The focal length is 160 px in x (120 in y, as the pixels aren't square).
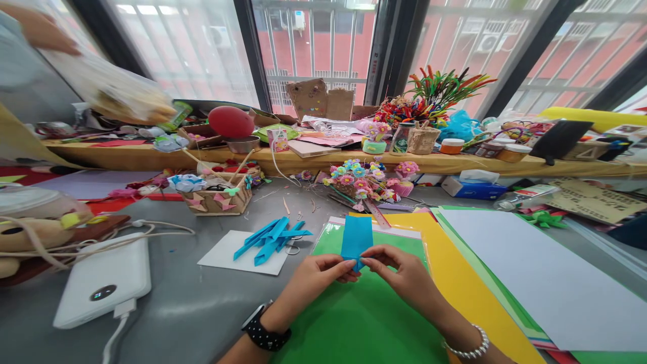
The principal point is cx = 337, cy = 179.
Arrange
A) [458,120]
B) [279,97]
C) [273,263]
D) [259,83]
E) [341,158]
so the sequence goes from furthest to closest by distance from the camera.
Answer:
[279,97]
[259,83]
[458,120]
[341,158]
[273,263]

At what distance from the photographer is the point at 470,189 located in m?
0.51

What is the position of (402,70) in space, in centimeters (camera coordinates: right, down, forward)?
(33.5, -75.1, 82.9)

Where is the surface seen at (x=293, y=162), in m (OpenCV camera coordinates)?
(-0.146, -0.074, 0.525)

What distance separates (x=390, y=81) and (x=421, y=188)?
79.0cm

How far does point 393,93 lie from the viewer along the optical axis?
0.89 meters

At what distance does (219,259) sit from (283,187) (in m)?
0.28

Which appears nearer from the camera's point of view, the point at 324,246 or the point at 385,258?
the point at 385,258

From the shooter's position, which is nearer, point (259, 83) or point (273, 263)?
point (273, 263)

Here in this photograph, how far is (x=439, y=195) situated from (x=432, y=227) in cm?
22.6

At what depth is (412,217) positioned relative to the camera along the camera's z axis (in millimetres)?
402

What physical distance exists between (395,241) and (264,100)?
113.4cm

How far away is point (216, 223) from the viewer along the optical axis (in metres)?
0.36

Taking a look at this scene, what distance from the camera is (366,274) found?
0.883 ft

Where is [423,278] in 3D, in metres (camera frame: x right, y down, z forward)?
(0.104, 0.160, 0.194)

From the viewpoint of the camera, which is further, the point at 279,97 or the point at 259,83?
the point at 279,97

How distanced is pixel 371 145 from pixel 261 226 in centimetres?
41.3

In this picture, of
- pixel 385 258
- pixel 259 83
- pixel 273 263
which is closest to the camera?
pixel 385 258

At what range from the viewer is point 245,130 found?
479 millimetres

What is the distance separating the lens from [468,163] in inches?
20.36

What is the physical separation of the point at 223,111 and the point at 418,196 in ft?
2.15

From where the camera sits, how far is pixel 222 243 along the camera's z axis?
1.012ft

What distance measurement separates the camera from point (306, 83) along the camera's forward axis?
2.914 feet
